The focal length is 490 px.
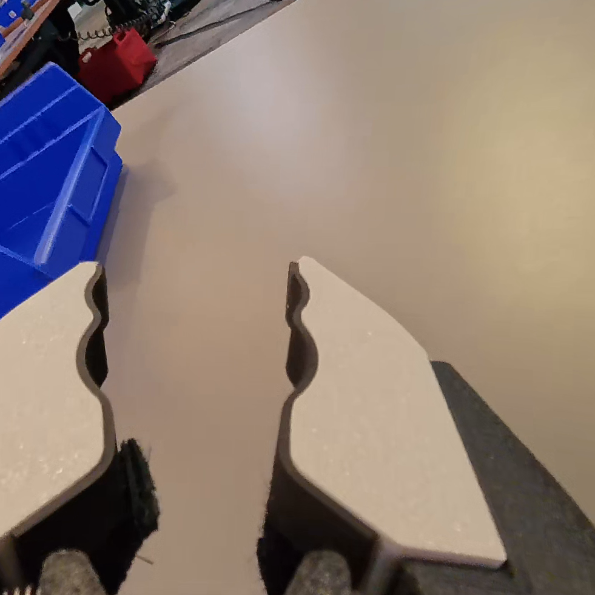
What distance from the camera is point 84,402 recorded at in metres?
0.08

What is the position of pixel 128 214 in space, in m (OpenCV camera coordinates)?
(-0.139, -0.067, 0.374)

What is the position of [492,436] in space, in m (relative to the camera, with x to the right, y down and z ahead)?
(0.028, 0.022, 0.084)

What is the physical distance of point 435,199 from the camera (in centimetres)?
23.8

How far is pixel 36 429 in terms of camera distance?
6.9 centimetres

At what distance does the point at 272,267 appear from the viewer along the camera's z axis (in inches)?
10.24

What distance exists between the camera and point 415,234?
231 mm

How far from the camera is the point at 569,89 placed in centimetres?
24.3

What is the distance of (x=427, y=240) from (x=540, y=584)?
0.17 meters

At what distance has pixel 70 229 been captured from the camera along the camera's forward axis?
0.32 metres

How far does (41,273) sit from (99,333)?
22.3cm

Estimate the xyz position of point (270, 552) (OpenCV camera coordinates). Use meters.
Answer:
(-0.012, 0.089, 0.171)

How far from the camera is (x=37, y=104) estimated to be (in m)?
0.40

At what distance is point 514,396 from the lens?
6.80 inches
